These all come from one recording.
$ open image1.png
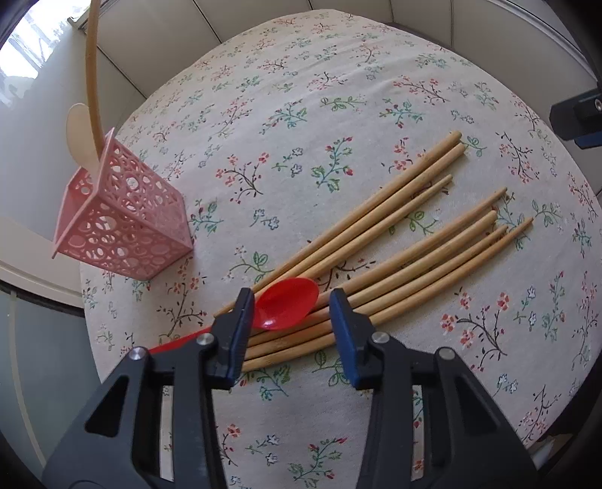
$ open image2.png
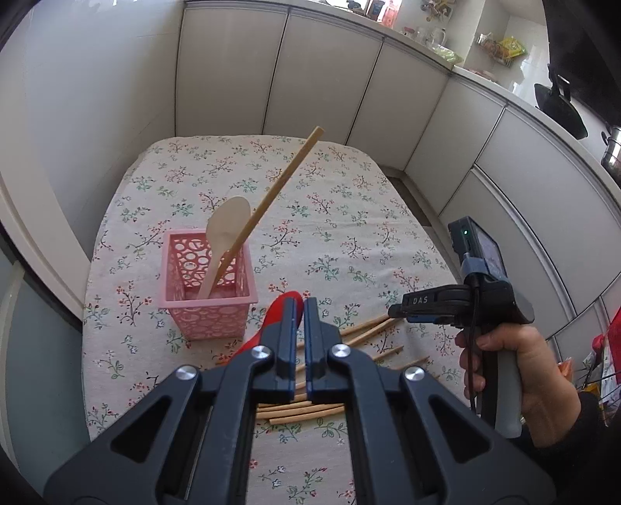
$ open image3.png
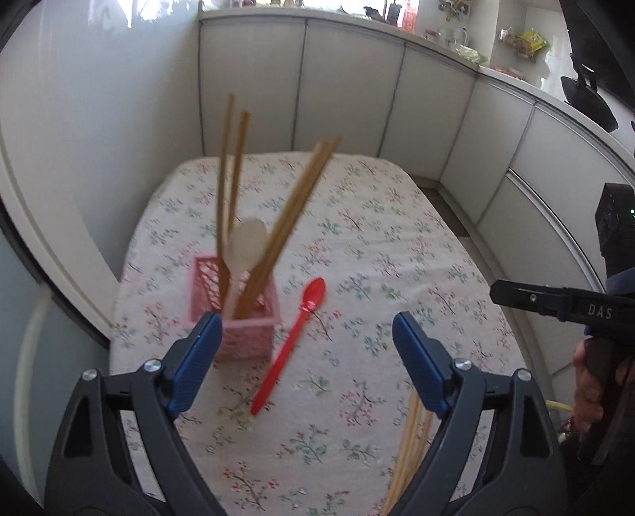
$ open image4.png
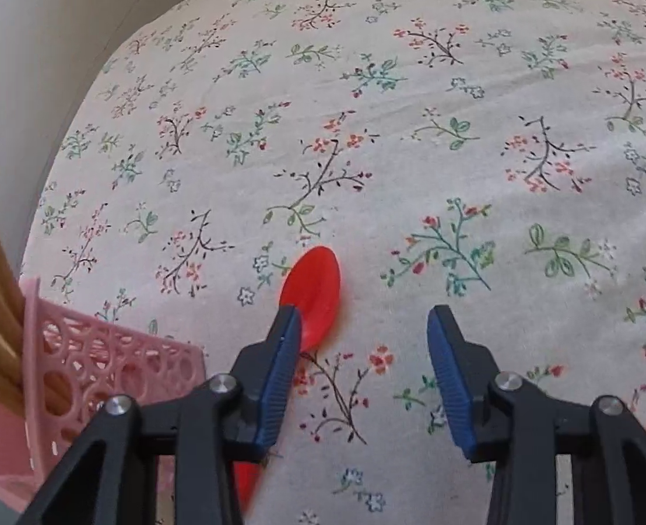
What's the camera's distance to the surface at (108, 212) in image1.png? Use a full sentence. The surface at (108, 212) in image1.png appears at a camera distance of 107 mm.
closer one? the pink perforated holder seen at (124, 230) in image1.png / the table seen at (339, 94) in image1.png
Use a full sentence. Between the pink perforated holder seen at (124, 230) in image1.png and the table seen at (339, 94) in image1.png, the one that comes first in depth is the pink perforated holder.
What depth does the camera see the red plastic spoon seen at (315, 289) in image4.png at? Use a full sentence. By my estimate, the red plastic spoon seen at (315, 289) in image4.png is 154 mm from the camera.
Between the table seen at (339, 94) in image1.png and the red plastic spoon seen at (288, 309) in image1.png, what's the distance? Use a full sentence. The red plastic spoon seen at (288, 309) in image1.png lies at a distance from the table seen at (339, 94) in image1.png of about 201 mm.
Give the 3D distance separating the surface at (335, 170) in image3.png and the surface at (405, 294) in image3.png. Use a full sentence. The surface at (335, 170) in image3.png and the surface at (405, 294) in image3.png are 342 mm apart.
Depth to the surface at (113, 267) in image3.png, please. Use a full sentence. The camera sees the surface at (113, 267) in image3.png at a depth of 380 mm.
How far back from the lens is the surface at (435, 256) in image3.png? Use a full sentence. The surface at (435, 256) in image3.png is at a depth of 397 mm.
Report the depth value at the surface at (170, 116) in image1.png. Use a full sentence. The camera sees the surface at (170, 116) in image1.png at a depth of 309 mm.
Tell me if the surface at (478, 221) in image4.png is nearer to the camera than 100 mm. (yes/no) No.
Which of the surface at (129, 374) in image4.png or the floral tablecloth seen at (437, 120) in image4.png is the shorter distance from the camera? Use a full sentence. Of the surface at (129, 374) in image4.png and the floral tablecloth seen at (437, 120) in image4.png, the camera is closer to the surface at (129, 374) in image4.png.
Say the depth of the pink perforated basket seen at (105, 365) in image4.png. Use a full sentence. Measured from the camera, the pink perforated basket seen at (105, 365) in image4.png is 108 mm away.
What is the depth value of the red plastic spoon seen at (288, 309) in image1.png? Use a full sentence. The depth of the red plastic spoon seen at (288, 309) in image1.png is 125 mm.
